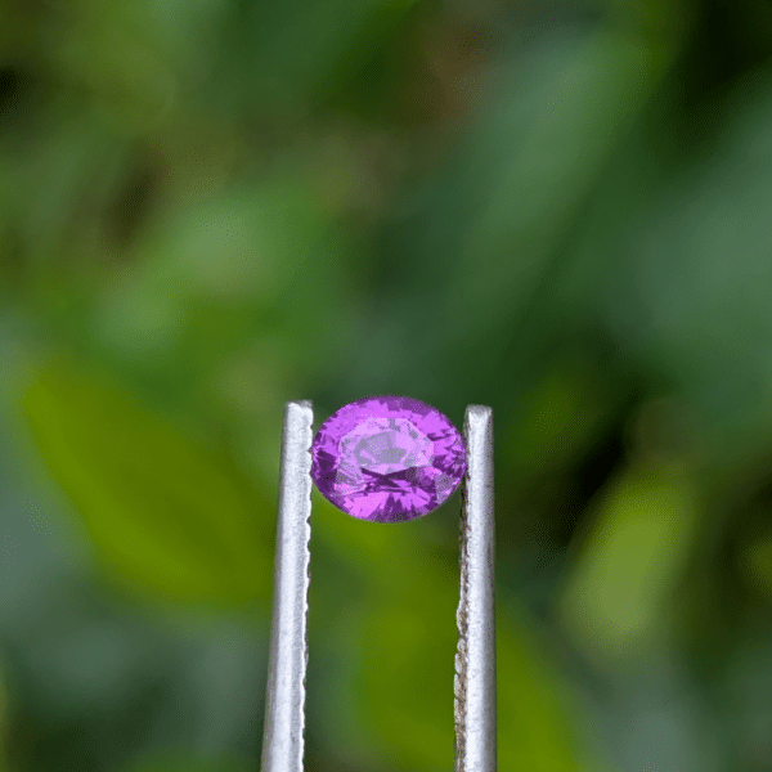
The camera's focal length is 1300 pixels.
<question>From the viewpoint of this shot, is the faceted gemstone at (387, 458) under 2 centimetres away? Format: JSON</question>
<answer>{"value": false}</answer>
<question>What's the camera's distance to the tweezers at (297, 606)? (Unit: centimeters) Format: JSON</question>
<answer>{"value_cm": 5.0}</answer>
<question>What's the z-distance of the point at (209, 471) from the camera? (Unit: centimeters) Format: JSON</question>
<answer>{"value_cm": 6.9}</answer>
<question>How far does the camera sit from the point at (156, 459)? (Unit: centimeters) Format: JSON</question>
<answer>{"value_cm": 6.8}</answer>
